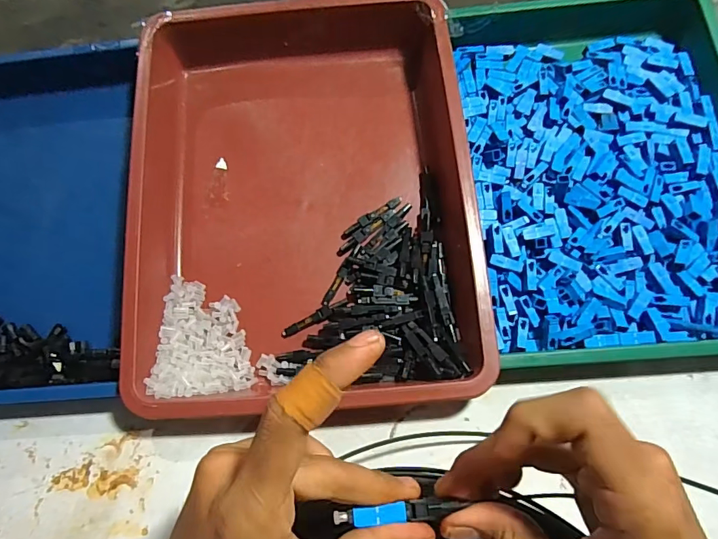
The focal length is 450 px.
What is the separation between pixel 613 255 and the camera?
37.2 centimetres

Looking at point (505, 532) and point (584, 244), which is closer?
point (505, 532)

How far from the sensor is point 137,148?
1.165 feet

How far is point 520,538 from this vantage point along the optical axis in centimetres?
19.6

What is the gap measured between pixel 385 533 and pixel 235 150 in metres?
0.343

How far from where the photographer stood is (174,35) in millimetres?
403

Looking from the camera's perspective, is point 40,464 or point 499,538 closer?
point 499,538

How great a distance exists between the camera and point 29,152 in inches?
16.48

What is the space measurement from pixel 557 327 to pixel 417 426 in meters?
0.127

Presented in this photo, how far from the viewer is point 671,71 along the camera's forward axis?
1.380ft

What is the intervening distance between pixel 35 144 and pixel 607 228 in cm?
52.3

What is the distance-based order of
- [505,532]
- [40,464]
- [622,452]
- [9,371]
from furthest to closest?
[9,371] > [40,464] > [505,532] > [622,452]

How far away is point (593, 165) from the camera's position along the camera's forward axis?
0.392m

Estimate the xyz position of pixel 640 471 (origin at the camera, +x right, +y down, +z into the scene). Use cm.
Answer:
(10.0, 7.3, 16.4)

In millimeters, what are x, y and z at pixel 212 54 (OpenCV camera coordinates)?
(-141, -203, 428)

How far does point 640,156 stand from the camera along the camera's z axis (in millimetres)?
395

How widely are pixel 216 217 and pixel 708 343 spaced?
389mm

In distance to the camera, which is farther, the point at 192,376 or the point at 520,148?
the point at 520,148

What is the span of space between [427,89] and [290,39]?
135 millimetres

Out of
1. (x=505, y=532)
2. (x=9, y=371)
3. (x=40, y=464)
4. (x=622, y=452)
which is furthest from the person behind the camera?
(x=9, y=371)

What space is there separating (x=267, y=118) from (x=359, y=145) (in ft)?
0.301

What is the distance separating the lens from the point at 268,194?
0.402 metres

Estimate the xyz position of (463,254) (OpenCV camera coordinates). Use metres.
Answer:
(0.077, -0.010, 0.343)
